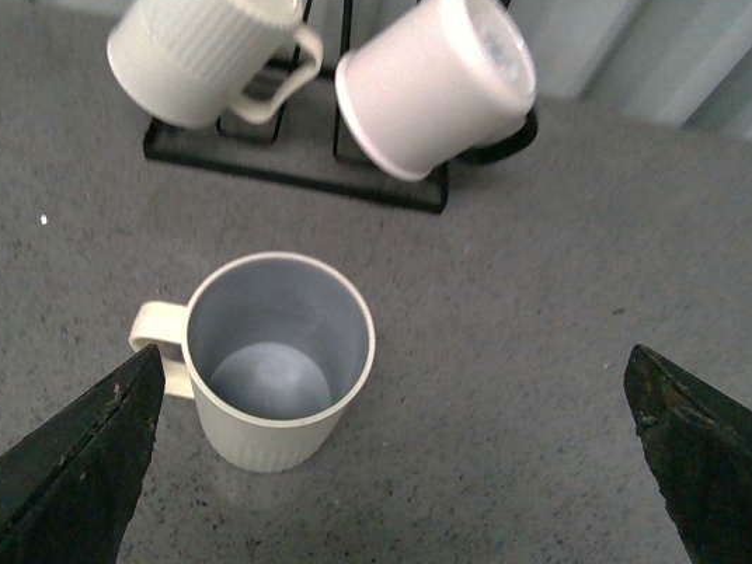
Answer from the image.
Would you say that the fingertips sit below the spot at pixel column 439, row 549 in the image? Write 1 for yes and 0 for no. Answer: 0.
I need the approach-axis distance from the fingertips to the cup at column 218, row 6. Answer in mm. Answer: About 227 millimetres, forward only.
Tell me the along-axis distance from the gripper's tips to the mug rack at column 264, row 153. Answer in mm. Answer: Looks like 321 millimetres.
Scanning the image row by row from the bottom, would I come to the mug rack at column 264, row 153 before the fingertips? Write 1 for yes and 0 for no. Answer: 0.
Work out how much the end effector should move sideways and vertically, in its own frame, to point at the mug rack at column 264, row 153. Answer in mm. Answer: Move 65 millimetres to the left and 90 millimetres down.
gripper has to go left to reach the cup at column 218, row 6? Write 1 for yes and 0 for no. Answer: 1
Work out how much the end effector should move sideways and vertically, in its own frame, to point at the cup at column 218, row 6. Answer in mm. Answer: To center the cup at column 218, row 6 on the tool axis, the gripper moves 70 millimetres to the left and 28 millimetres up.
